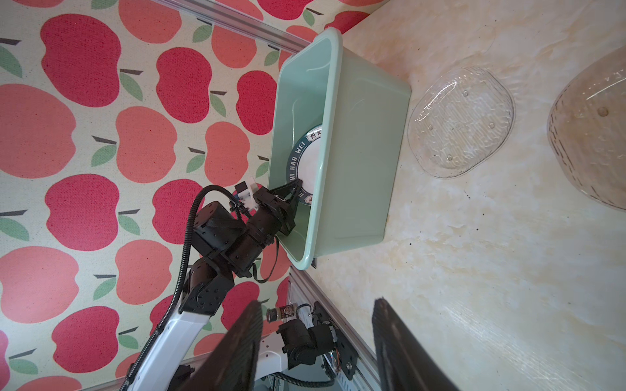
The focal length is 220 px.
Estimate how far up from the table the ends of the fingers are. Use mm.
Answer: 304
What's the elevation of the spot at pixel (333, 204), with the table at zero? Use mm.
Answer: 152
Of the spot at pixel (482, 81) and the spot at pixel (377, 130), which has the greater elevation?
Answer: spot at pixel (377, 130)
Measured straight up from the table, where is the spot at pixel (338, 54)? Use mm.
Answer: 188
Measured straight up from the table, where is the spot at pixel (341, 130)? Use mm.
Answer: 160
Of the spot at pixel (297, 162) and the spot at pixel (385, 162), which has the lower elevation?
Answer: spot at pixel (385, 162)
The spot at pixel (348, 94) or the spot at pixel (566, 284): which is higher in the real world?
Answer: spot at pixel (348, 94)
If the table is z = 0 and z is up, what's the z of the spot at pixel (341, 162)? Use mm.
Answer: 150
